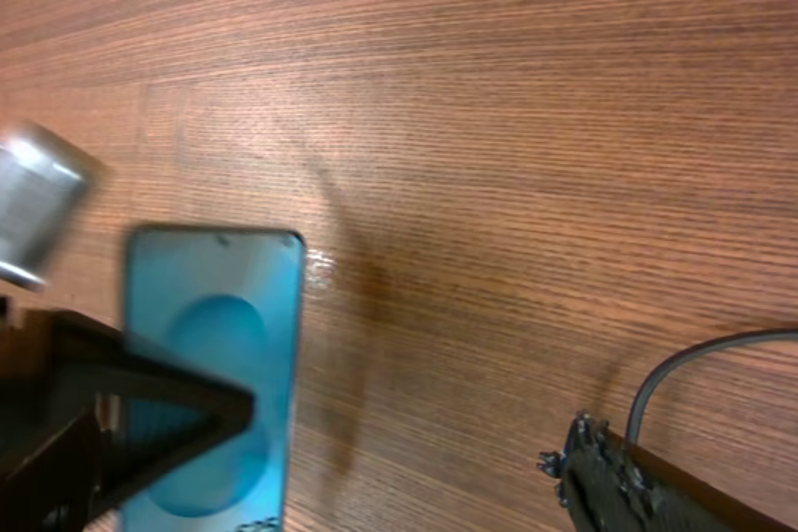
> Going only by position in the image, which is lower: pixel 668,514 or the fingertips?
Pixel 668,514.
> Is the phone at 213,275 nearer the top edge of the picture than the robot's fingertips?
Yes.
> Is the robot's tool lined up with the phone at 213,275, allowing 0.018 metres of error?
No.
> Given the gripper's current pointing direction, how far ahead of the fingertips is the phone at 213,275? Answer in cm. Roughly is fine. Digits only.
9
